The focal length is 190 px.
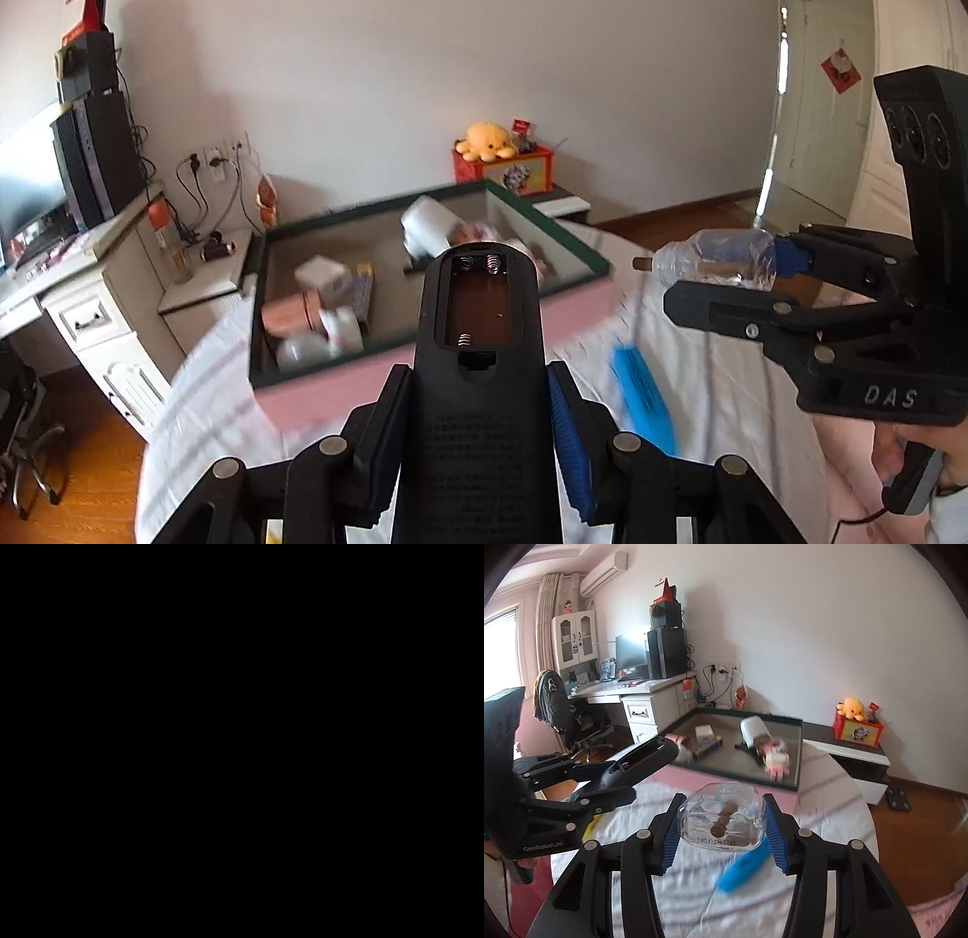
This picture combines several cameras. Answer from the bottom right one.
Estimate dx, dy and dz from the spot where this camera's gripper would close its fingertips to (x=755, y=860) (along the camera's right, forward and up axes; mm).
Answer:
(37, 54, -87)

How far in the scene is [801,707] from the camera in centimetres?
123.6

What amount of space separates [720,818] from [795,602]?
4.462ft

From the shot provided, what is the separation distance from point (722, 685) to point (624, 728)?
1.54 meters

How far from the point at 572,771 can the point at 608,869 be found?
0.413 feet

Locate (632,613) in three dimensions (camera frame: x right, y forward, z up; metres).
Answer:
(-0.903, 1.336, 1.388)

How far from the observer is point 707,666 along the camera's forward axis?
1318 millimetres

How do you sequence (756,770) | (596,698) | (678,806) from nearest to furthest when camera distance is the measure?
(678,806) → (756,770) → (596,698)

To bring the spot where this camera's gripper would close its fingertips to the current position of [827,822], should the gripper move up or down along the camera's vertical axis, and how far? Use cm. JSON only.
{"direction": "down", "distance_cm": 6.6}

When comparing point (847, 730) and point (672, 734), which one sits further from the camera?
point (847, 730)

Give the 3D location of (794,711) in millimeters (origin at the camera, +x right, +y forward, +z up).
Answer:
(527, 1277, 293)

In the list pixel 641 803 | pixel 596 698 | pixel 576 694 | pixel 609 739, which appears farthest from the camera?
pixel 609 739

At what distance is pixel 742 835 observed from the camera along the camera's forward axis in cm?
9.5

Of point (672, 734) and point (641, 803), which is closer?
point (641, 803)

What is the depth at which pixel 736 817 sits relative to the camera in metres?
0.10

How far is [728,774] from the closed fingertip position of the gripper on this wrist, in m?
0.12

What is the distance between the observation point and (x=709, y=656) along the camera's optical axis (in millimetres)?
1319

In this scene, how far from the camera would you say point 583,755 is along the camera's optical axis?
1.70m

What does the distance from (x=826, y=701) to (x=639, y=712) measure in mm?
1287

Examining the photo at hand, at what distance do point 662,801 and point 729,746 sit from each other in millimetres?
192

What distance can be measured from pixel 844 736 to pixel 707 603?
4.437ft

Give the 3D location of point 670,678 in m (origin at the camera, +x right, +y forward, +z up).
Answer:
(-0.360, 1.201, 0.512)

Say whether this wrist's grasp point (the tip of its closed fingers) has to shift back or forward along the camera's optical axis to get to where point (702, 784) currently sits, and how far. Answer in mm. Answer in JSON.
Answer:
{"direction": "forward", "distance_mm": 153}

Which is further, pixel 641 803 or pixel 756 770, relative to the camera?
pixel 756 770

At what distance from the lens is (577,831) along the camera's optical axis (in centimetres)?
8.6

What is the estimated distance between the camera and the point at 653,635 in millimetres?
1023

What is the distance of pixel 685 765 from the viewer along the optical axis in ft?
0.91
